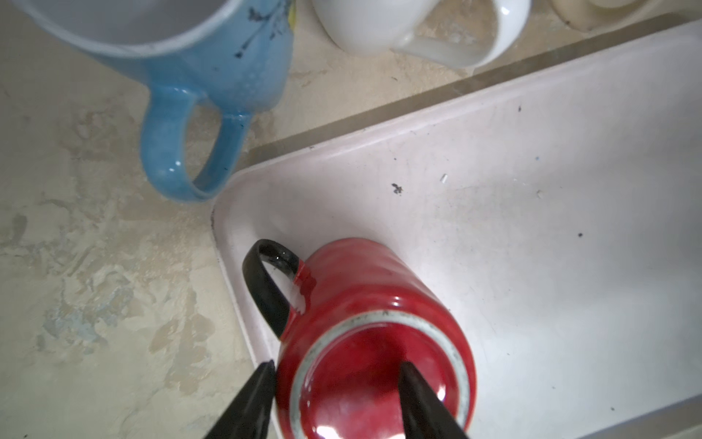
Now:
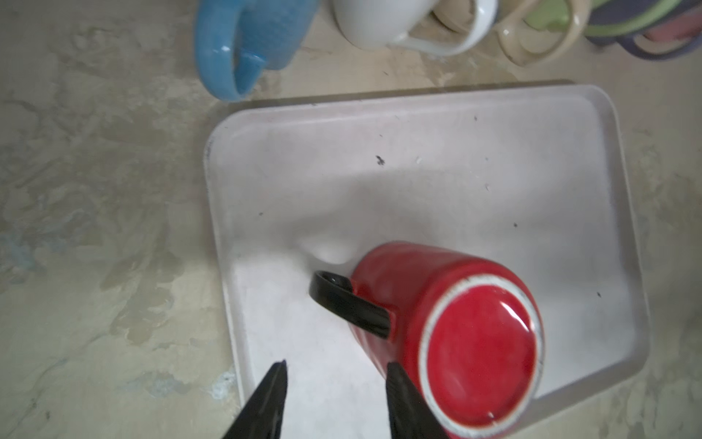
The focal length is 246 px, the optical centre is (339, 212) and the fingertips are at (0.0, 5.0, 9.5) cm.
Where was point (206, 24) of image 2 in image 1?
[154, 140]
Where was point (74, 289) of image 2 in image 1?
[130, 354]
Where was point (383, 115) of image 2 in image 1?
[395, 134]
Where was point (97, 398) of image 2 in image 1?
[168, 436]
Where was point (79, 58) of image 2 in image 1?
[86, 147]
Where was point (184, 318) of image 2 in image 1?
[223, 370]
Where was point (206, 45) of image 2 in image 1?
[158, 164]
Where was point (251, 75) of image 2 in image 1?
[237, 136]
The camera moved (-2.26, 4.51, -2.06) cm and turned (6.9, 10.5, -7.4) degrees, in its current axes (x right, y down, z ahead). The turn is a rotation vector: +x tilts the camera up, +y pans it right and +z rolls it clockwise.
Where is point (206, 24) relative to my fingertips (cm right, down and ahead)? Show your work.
Same point in image 1: (154, 140)
Lens distortion: small
Without the rotation = (154, 140) rotated by (-6.9, -10.5, 7.4) degrees = (92, 133)
Shift in x = 92 - 206 = -114 px
Pixels from centre = 92 - 339 = -247 px
Depth = (focal length * move right - pixels from centre * move ahead) / shift = (246 * (-2.26) - (-247) * (-2.06)) / (-114) = (-555.96 - 508.82) / (-114) = -1064.78 / (-114) = 9.3 cm
Right of the camera ≈ -5.0 cm
Down from the camera ≈ -6.7 cm
From the fingertips = (right, down, depth) - fingertips = (-5.0, -6.7, 9.3) - (0.0, 5.0, 9.5) = (-5.0, -11.7, -0.2) cm
Would closing now pinch that exact spot? no
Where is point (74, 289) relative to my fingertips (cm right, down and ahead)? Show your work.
Same point in image 1: (130, 354)
Lens distortion: small
Without the rotation = (130, 354) rotated by (-6.9, -10.5, 7.4) degrees = (-15, 394)
Shift in y = 394 - 289 = 105 px
Pixels from centre = 394 - 212 = 182 px
Depth = (focal length * move down - pixels from centre * move ahead) / shift = (246 * 4.51 - 182 * (-2.06)) / 105 = (1109.46 - (-374.92)) / 105 = 1484.38 / 105 = 14.1 cm
Right of the camera ≈ -15.2 cm
Down from the camera ≈ 4.2 cm
From the fingertips = (right, down, depth) - fingertips = (-15.2, 4.2, 14.1) - (0.0, 5.0, 9.5) = (-15.2, -0.8, 4.6) cm
Would closing now pinch that exact spot? no
